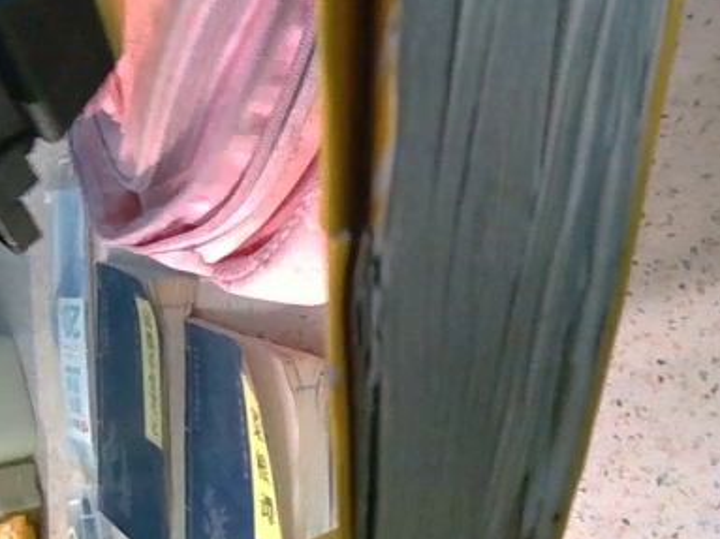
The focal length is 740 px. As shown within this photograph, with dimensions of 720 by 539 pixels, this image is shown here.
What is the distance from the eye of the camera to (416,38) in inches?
1.75

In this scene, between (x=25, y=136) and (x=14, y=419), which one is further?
(x=14, y=419)

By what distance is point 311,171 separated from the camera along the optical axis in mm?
249

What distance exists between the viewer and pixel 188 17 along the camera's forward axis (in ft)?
0.821

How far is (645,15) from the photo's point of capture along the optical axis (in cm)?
4.6

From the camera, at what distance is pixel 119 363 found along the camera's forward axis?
50.8 centimetres

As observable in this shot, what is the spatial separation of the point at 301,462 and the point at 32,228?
0.163m

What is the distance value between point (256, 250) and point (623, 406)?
0.142 m

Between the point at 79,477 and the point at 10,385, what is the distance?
5.48 inches

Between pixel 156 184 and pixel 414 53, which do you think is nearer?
pixel 414 53

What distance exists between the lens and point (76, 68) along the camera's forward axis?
24.7cm

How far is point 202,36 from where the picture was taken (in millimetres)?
251

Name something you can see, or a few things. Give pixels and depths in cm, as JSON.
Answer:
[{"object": "page block", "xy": [514, 211], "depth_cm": 4.8}]

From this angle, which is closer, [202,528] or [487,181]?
[487,181]

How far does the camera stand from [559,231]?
4.9cm

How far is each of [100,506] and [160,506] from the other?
111mm

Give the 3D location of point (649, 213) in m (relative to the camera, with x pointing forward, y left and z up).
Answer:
(0.230, -0.093, 0.018)

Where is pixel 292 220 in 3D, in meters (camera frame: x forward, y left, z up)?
(0.261, 0.023, 0.017)
